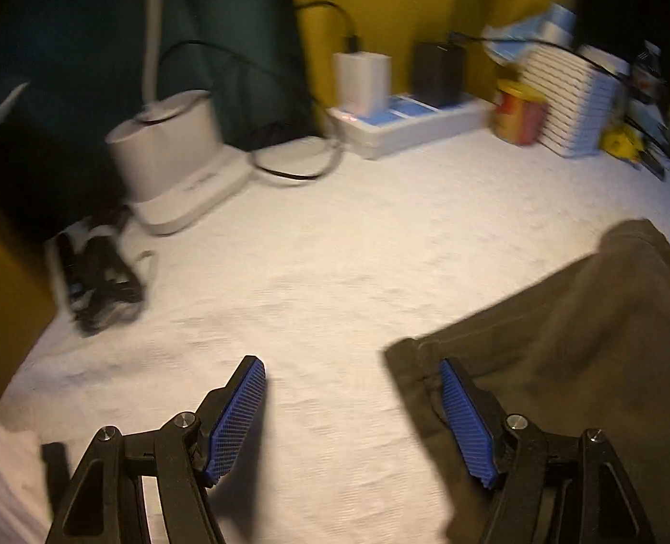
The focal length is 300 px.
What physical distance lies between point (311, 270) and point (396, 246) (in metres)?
0.05

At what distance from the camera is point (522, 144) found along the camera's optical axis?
244mm

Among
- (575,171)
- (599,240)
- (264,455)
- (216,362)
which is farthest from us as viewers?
(575,171)

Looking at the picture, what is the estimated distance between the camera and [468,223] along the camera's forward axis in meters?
0.18

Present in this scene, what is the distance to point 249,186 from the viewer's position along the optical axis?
0.703 ft

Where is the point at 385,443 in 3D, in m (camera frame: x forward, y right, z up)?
(0.102, 0.020, -0.068)

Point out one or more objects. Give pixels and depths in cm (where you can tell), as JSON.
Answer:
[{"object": "coiled black cable", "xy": [100, 281]}, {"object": "white textured cloth", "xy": [330, 281], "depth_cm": 15.4}, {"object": "dark olive-brown garment", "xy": [594, 343], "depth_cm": 9.7}]

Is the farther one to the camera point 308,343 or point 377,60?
point 377,60

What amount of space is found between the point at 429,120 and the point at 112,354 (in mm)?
293

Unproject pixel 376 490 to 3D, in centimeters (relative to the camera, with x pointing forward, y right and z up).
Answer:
(9.0, 1.5, -8.4)

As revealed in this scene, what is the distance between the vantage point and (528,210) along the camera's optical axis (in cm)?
18.3

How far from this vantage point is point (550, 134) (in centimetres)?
23.5

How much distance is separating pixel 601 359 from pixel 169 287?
0.24 meters

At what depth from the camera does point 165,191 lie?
20.1 cm

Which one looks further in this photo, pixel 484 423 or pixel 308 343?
pixel 308 343

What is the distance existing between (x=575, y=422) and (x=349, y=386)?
0.346ft

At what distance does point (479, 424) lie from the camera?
0.222 feet

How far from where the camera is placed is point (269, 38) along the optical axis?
186mm
